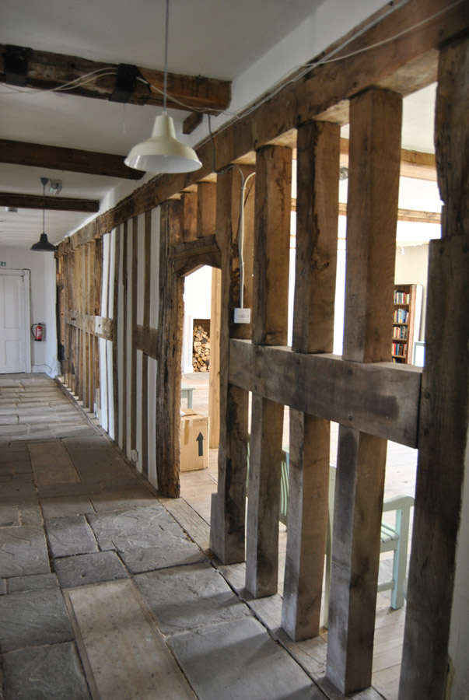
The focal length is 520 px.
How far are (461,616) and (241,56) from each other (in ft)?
9.59

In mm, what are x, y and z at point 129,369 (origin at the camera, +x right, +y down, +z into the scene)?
(-1161, 219, 5754)

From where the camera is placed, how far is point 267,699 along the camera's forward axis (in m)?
2.25

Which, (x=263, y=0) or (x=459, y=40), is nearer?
(x=459, y=40)

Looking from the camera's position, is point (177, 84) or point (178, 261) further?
point (178, 261)

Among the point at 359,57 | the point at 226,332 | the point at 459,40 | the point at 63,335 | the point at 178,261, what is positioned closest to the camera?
the point at 459,40

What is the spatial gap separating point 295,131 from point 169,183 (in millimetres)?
1911

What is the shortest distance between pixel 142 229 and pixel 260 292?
2655 millimetres

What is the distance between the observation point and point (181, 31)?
8.80ft

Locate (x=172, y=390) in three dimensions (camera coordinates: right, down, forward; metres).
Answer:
(-0.54, 0.35, 4.52)

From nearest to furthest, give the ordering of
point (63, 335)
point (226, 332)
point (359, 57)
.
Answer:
point (359, 57)
point (226, 332)
point (63, 335)

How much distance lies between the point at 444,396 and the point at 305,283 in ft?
3.18

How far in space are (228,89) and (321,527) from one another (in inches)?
105

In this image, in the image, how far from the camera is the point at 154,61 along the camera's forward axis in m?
3.04

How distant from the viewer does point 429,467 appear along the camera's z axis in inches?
72.1

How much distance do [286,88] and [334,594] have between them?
2.43 metres

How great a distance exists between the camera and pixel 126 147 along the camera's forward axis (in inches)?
191

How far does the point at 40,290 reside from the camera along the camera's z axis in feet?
41.7

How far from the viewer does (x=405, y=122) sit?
3.37 m

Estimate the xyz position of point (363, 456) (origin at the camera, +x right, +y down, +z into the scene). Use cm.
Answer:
(54, 44, 217)

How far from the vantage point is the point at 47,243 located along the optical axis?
7410 millimetres

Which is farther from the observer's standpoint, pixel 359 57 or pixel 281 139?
pixel 281 139

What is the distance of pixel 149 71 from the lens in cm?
308
